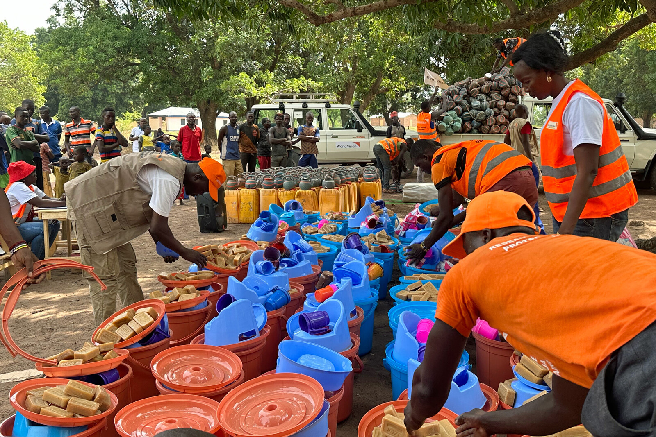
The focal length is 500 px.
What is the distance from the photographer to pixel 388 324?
15.0 feet

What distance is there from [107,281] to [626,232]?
12.1ft

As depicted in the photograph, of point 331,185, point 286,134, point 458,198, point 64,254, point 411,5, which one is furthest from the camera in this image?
point 286,134

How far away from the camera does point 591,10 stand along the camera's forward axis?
6.46 meters

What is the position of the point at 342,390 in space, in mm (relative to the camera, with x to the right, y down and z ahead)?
(81, 933, 2691)

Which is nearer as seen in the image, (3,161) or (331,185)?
(3,161)

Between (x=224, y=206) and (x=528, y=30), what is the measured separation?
793cm

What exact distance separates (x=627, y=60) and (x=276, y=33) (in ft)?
68.0

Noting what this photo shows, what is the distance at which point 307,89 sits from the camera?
65.2ft

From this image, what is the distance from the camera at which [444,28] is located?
6.12 metres

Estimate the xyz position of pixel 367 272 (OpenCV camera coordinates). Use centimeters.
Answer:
(30, 41, 374)

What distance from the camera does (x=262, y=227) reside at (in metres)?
5.02

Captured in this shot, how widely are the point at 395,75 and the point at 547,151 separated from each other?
18.7 meters

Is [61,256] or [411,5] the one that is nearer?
[411,5]

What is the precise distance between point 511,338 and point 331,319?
1615 millimetres

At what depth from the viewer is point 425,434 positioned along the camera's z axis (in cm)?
198

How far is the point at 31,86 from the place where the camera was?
94.1ft

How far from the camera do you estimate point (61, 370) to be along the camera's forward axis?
236cm

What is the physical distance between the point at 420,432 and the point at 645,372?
104cm

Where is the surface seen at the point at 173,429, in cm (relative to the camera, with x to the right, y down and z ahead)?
(-51, 70, 165)

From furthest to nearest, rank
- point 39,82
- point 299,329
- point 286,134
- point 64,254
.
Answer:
point 39,82, point 286,134, point 64,254, point 299,329

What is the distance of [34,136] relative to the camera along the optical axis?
8289mm

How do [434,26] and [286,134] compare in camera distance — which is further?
[286,134]
